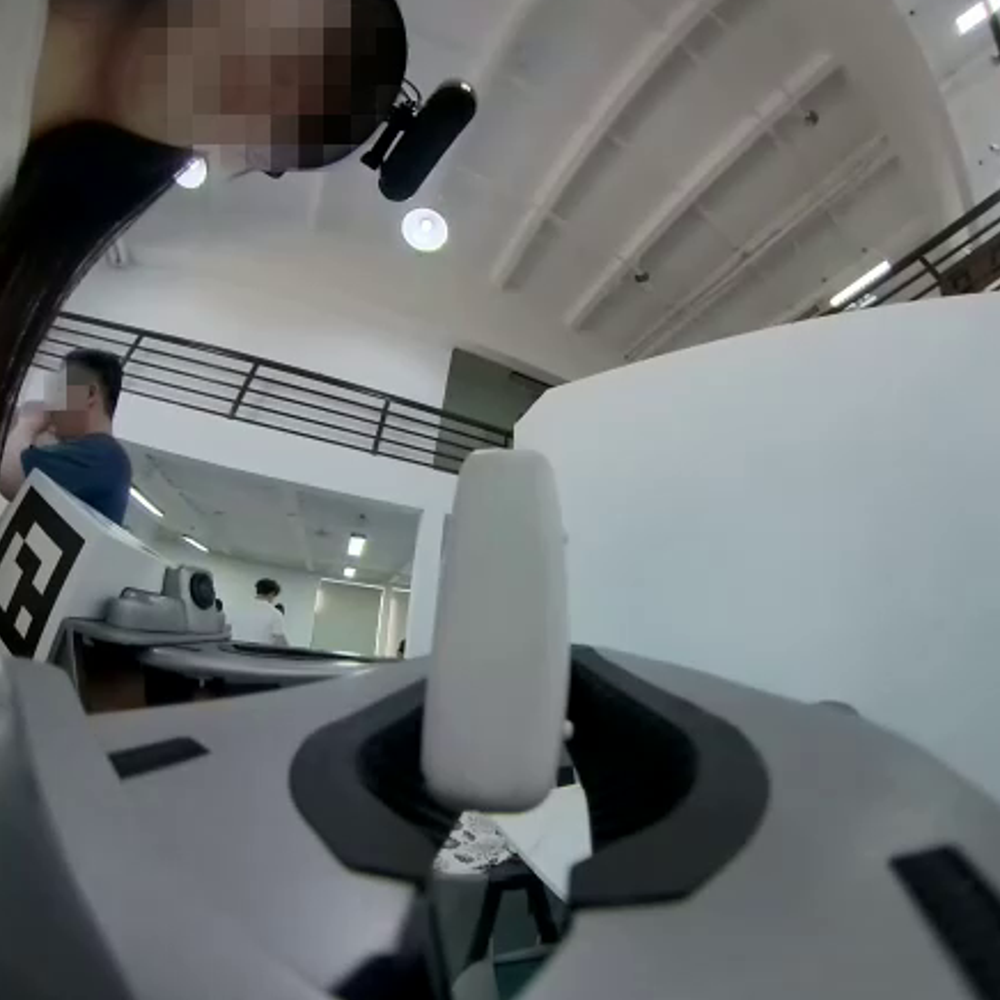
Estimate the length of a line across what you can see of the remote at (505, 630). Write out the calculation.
Physical size ~ 3.0 cm
Opposite edges: (434, 625), (567, 635)
Size in pixels = sqrt((567 - 434)**2 + (635 - 625)**2) = 133 px
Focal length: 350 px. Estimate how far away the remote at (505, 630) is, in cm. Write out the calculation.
Depth = focal length * physical size / size in pixels = 350 * 3.0 / 133 = 7.9 cm
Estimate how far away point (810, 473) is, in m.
1.23
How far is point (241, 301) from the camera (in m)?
3.10
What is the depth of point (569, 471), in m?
2.79
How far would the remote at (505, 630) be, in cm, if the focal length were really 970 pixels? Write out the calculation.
Depth = focal length * physical size / size in pixels = 970 * 3.0 / 133 = 21.9 cm
